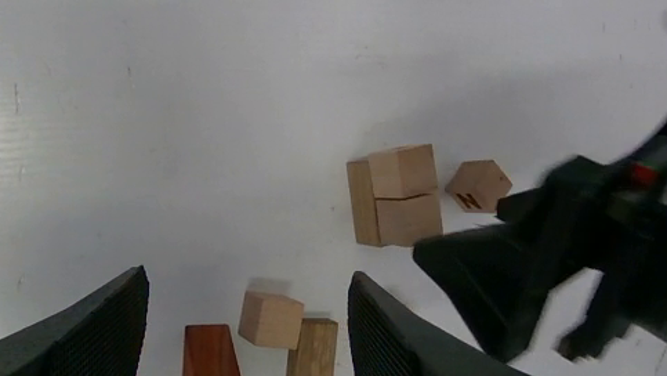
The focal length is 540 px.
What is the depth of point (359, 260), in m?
0.40
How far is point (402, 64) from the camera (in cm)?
40.3
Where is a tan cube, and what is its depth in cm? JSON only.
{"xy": [269, 317], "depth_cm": 33.4}
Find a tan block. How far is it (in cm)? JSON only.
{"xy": [408, 220], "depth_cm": 33.7}
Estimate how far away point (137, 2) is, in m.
0.32
